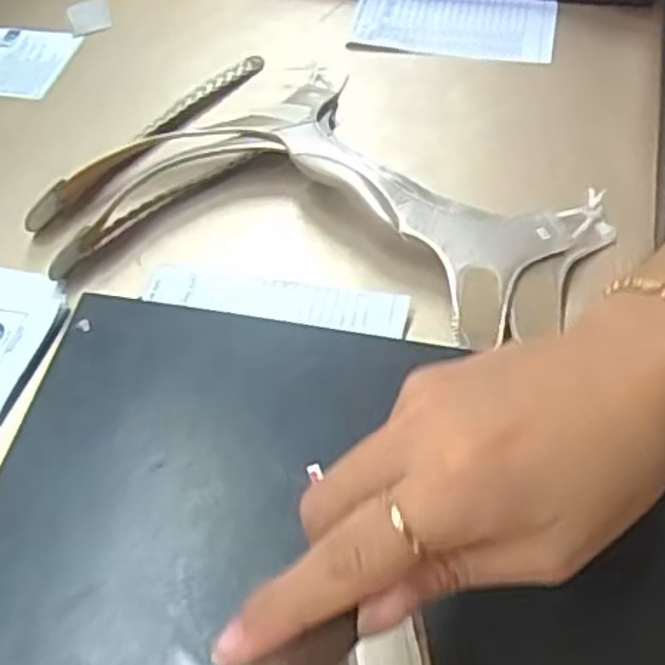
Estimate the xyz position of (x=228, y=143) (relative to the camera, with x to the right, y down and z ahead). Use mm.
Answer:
(-63, -114, 483)

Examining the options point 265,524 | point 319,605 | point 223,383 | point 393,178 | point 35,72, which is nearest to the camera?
point 319,605

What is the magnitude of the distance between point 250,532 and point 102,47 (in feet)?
1.312

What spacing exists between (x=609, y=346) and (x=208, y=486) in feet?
0.621

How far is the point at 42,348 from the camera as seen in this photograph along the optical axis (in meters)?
0.428

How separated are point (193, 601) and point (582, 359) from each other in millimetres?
185

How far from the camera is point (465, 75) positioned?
53.8cm

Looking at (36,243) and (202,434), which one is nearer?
(202,434)

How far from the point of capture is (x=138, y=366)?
15.75 inches

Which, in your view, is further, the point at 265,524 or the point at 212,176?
the point at 212,176

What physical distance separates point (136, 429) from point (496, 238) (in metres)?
0.207

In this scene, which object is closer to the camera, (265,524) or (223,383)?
(265,524)

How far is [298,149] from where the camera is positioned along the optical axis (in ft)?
1.520

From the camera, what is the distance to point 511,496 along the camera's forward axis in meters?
0.224

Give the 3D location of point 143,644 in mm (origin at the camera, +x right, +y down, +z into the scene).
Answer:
(-73, 120, 327)

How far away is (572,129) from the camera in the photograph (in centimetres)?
50.3

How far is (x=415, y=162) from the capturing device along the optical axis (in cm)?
49.3

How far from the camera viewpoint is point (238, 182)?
0.485m

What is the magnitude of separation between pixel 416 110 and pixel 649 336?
11.89 inches

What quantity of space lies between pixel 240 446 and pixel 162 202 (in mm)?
179

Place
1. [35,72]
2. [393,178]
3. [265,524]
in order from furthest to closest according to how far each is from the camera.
[35,72], [393,178], [265,524]

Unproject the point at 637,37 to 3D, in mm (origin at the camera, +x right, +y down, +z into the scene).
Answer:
(207, -200, 535)

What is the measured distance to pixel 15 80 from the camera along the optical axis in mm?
561
